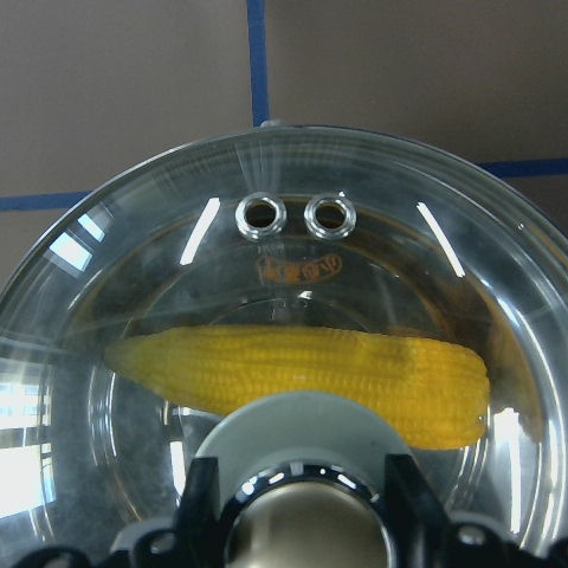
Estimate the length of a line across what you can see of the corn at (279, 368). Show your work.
Actual size ≈ 16.8 cm
Opposite edges: (115, 341), (487, 403)
Size in pixels = √((487 − 115)² + (403 − 341)²) = 377 px
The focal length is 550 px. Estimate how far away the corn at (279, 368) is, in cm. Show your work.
Depth = focal length × actual size / size in pixels = 550 × 16.8 / 377 = 24.5 cm
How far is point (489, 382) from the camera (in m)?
0.241
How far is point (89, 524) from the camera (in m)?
0.232
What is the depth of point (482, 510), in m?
0.241
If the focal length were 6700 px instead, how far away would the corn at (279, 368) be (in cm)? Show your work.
Depth = focal length × actual size / size in pixels = 6700 × 16.8 / 377 = 298.6 cm
